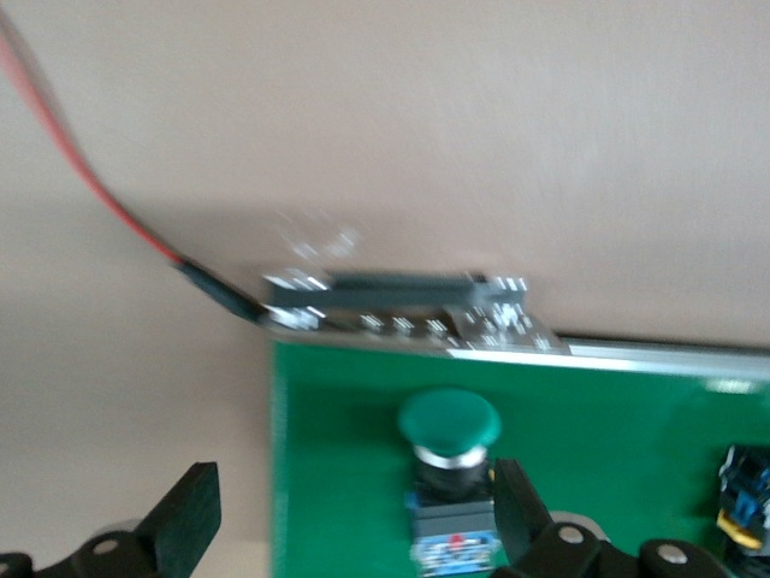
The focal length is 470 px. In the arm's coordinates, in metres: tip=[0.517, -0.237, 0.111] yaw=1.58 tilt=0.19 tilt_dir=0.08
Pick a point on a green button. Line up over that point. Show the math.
Green button: at (448, 420)
Going straight down, the gripper lands at: (364, 402)
Error right in the picture ~ 0.038 m
Error up in the picture ~ -0.009 m
Picture right, in the arm's axes = (cos(yaw), sin(yaw)) = (cos(1.58), sin(1.58)) = (-0.009, 1.000)
Picture up, in the arm's axes = (-sin(yaw), cos(yaw)) = (-1.000, -0.009)
Move = error right * picture right + error up * picture up = 0.038 * (-0.009, 1.000) + (-0.009) * (-1.000, -0.009) = (0.009, 0.038) m
Target = tip + move = (0.517, -0.237) + (0.009, 0.038) = (0.526, -0.199) m
Length of the move = sqrt(0.009**2 + 0.038**2) = 0.039 m
Already lined up (within 0.02 m)? 0.039 >= 0.02, so no
